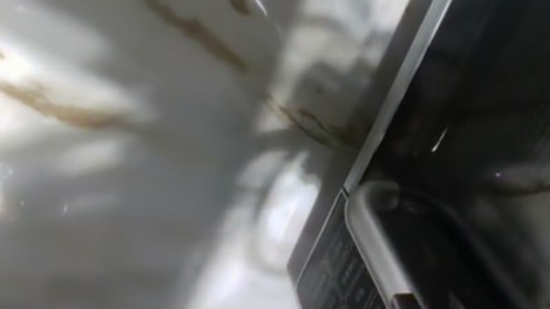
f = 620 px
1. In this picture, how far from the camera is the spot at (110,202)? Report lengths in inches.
13.6 in
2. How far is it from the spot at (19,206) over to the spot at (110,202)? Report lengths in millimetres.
44 mm
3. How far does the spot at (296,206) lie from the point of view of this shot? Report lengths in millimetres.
380 mm
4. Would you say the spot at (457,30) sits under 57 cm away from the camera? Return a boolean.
true
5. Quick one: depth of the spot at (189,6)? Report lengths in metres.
0.293 m
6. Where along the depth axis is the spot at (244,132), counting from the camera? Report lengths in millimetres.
339 mm
